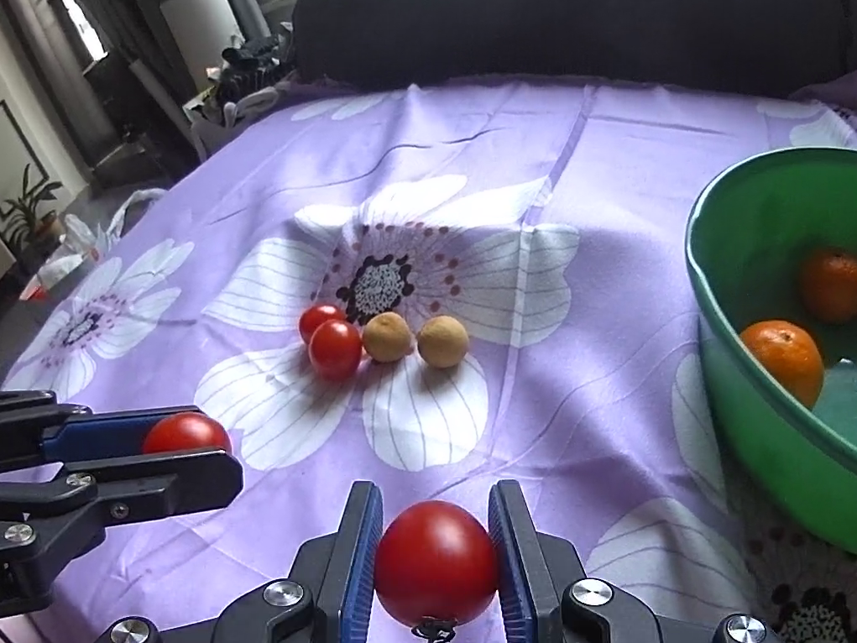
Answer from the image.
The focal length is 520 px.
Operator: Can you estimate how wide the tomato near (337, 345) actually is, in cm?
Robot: 2.9 centimetres
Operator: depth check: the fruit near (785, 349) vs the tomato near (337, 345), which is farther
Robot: The tomato
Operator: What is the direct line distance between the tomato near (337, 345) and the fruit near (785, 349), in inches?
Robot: 8.3 inches
